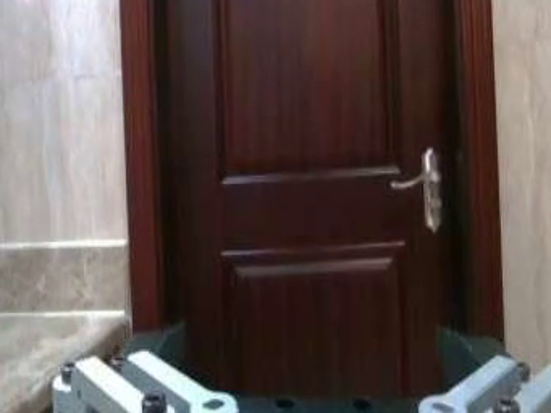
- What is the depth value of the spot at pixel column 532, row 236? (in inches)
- 45.0 in.
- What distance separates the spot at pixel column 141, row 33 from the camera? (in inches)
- 46.1 in.
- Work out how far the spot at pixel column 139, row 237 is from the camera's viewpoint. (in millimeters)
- 1191 mm.
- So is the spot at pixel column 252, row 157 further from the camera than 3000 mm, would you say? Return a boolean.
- False
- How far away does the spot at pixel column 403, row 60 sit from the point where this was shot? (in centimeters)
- 124.1 cm.
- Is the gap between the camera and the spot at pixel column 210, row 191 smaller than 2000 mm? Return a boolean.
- True
